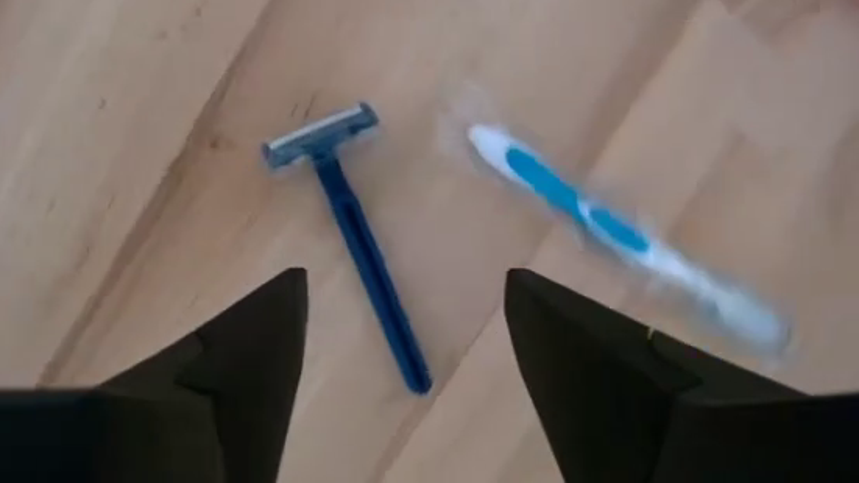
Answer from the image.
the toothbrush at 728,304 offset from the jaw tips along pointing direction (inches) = 4
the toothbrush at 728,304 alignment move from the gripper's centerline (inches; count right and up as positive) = (6, -2)
